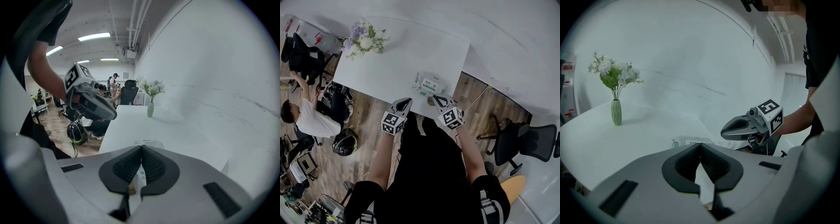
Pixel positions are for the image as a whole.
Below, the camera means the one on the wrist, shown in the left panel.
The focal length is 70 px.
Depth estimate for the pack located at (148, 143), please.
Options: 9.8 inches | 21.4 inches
9.8 inches
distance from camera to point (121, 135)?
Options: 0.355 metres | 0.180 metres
0.355 metres
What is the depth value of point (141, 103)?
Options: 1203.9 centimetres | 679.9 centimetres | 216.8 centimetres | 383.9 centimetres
216.8 centimetres
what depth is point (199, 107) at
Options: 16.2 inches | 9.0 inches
16.2 inches
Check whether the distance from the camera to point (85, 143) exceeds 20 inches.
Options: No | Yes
Yes
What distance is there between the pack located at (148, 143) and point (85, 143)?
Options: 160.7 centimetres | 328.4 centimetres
160.7 centimetres
